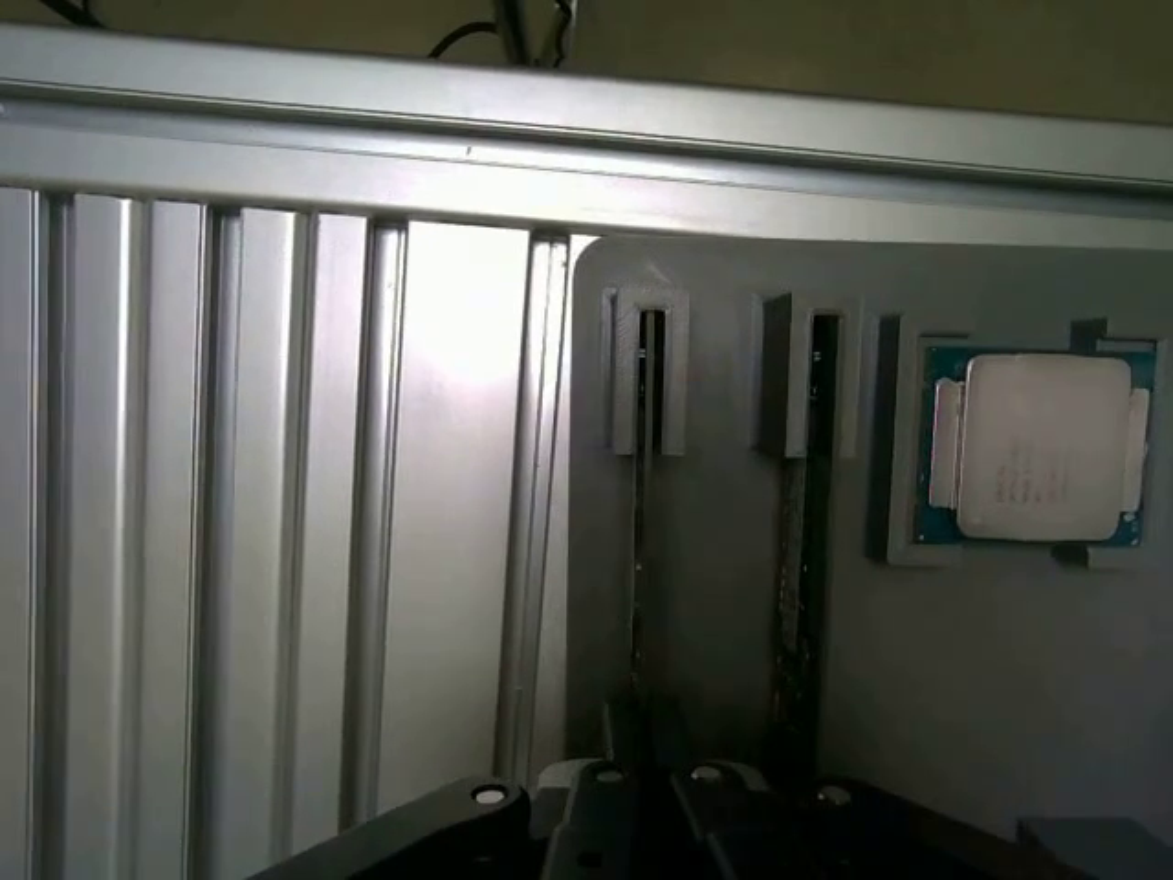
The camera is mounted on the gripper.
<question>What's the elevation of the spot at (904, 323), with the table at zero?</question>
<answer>~20 mm.</answer>
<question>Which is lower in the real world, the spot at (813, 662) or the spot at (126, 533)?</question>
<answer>The spot at (126, 533).</answer>
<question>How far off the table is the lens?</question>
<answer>~181 mm.</answer>
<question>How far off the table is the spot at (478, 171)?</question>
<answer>~0 mm.</answer>
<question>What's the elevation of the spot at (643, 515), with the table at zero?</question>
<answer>~18 mm.</answer>
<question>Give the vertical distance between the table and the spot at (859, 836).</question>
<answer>~94 mm.</answer>
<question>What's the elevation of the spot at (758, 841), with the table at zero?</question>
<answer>~99 mm.</answer>
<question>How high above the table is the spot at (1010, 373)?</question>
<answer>~24 mm.</answer>
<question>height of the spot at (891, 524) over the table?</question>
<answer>~21 mm.</answer>
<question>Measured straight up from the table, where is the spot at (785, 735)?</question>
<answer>~18 mm.</answer>
